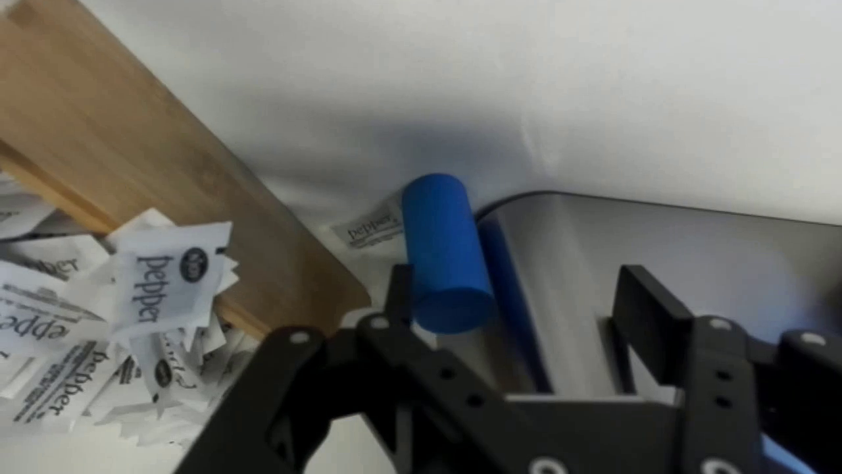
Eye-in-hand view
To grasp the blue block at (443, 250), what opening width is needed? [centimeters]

Roughly 2.7 cm.

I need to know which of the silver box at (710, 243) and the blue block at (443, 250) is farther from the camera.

the silver box

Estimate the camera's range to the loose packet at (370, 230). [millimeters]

The depth is 224 mm.

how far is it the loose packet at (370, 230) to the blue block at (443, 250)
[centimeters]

Approximately 6.0 cm.

